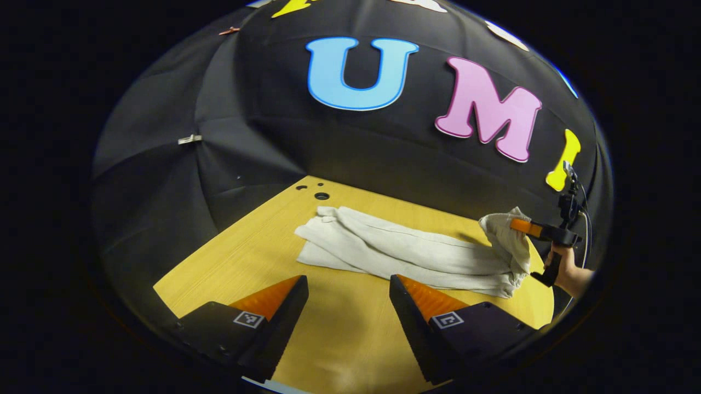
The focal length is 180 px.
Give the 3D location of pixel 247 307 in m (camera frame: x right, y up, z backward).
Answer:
(-0.069, -0.082, -0.082)

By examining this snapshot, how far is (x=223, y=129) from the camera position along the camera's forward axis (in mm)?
508

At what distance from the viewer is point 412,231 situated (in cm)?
48.3

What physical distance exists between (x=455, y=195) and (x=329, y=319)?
1.884 ft

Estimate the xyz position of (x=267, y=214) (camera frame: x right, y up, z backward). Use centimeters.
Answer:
(-25.3, -4.8, -49.9)

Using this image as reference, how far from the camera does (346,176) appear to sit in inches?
25.92

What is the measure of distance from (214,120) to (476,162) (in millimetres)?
962

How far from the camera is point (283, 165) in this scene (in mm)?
674

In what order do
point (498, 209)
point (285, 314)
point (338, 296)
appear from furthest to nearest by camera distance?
point (498, 209)
point (338, 296)
point (285, 314)

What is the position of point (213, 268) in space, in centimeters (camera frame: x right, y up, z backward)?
(-31.0, -17.8, -28.2)

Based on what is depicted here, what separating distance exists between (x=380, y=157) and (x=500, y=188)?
0.456 meters

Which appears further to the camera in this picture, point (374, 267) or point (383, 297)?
point (374, 267)

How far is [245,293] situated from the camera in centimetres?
25.5

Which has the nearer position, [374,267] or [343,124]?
[374,267]

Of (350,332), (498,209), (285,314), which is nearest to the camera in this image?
(285,314)

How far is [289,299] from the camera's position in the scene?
0.342 feet

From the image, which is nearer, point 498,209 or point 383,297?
point 383,297

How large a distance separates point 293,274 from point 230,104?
71.6 centimetres

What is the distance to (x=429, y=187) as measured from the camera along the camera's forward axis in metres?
0.564

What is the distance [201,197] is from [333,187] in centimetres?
61.3

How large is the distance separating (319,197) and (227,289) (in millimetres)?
449

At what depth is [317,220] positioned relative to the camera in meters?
0.497

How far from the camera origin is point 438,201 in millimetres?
585
